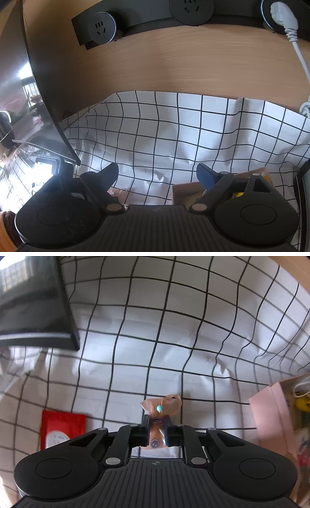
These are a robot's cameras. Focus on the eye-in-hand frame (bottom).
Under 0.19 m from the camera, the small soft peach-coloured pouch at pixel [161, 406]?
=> yes
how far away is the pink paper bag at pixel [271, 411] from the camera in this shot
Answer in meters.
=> about 0.146 m
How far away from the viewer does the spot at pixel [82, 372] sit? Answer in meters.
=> about 0.174 m
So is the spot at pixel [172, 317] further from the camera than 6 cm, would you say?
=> yes
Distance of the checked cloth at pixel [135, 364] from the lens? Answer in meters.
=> about 0.182 m
